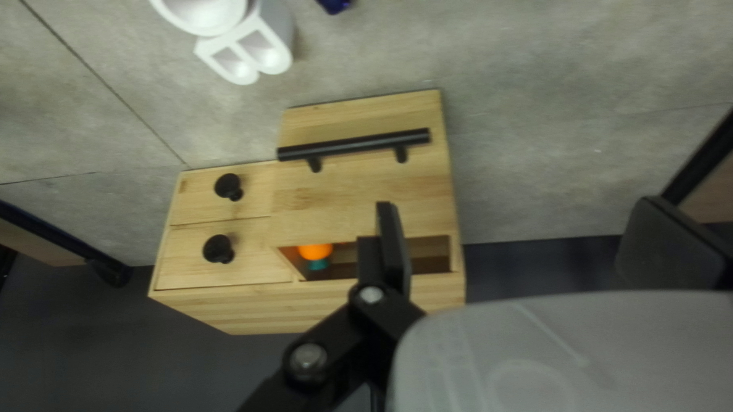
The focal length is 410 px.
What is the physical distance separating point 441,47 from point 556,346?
33.1 cm

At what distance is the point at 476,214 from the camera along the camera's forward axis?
65.0 centimetres

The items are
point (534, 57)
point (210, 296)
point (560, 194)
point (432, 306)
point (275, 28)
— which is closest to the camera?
point (275, 28)

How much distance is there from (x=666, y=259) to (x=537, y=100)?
316 mm

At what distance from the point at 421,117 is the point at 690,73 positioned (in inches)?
9.50

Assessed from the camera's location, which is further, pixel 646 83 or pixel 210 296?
pixel 210 296

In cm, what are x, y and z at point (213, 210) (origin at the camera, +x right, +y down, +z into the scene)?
(-18.5, 0.2, 50.8)

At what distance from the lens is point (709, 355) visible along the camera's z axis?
7.0 cm

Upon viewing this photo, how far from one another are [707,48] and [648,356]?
1.292 ft

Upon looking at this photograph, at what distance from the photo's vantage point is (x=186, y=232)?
502 millimetres

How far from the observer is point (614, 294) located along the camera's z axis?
0.08 meters

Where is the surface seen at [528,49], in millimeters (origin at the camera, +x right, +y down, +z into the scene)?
(143, -139, 356)

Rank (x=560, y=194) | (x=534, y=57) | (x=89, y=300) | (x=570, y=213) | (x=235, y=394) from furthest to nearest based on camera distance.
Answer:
(x=89, y=300) > (x=235, y=394) > (x=570, y=213) > (x=560, y=194) > (x=534, y=57)

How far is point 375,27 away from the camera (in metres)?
0.34

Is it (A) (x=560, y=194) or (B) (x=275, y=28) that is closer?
(B) (x=275, y=28)

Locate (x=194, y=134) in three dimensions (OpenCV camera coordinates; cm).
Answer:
(-19.9, -8.9, 48.4)

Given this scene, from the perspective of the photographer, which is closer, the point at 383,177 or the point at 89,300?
the point at 383,177

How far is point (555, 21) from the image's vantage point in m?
0.33

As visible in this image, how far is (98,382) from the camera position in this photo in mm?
808

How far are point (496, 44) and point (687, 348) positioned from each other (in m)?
0.33

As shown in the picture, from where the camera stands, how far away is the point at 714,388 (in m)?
0.06

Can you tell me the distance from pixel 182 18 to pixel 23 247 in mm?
804

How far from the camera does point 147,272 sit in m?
0.89
